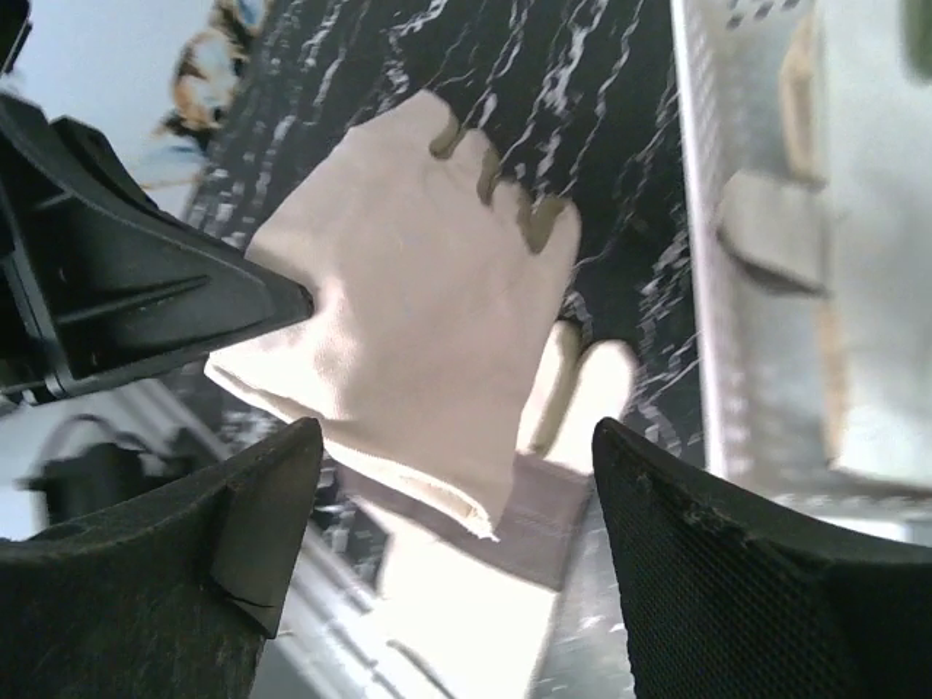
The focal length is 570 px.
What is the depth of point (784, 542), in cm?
7.0
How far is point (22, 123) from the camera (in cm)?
17.9
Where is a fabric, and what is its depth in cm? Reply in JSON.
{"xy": [431, 268], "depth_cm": 22.3}
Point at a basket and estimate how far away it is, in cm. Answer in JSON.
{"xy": [762, 377], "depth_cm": 30.7}
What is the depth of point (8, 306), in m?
0.186
